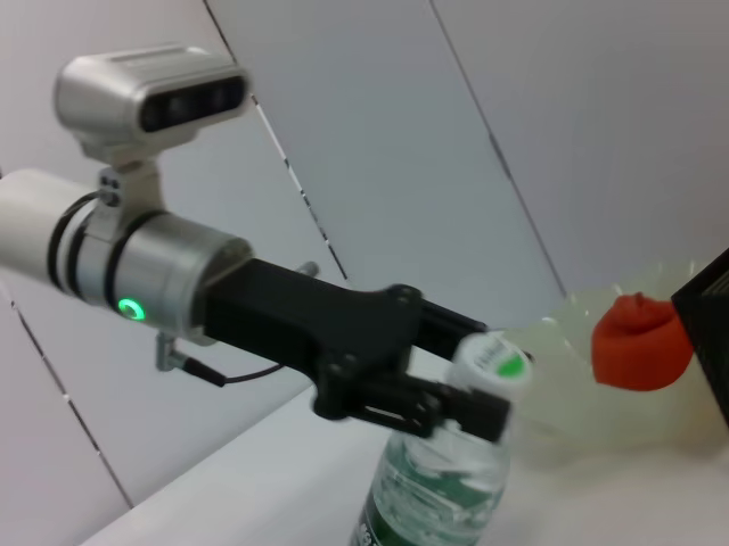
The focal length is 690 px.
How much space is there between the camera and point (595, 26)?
539mm

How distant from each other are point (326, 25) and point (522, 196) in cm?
30.9

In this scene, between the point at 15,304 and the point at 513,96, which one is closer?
the point at 513,96

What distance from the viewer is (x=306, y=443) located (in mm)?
762

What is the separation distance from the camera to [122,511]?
2.871 feet

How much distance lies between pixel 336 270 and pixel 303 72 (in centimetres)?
29.7

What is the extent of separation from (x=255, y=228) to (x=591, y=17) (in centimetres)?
56.7

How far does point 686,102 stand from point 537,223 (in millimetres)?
197

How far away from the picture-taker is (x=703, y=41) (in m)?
0.48

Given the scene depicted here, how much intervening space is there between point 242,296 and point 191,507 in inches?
19.82

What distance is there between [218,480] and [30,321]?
0.30m

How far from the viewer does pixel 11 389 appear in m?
0.83

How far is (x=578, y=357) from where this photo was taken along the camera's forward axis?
560 mm

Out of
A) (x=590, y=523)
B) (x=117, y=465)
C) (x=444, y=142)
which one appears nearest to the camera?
(x=590, y=523)

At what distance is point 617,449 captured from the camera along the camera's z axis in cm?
44.4

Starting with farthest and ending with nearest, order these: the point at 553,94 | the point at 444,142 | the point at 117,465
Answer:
the point at 117,465 > the point at 444,142 > the point at 553,94

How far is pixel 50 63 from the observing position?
2.823 ft

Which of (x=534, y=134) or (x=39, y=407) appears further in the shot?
(x=39, y=407)

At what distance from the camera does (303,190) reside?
100.6 cm

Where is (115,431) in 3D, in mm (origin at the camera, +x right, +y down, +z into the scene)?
(-324, 199, 879)

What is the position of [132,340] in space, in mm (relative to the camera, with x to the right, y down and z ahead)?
(-308, 85, 891)

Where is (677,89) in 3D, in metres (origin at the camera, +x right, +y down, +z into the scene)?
(0.224, -0.137, 0.512)

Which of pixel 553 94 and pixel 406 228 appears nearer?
pixel 553 94
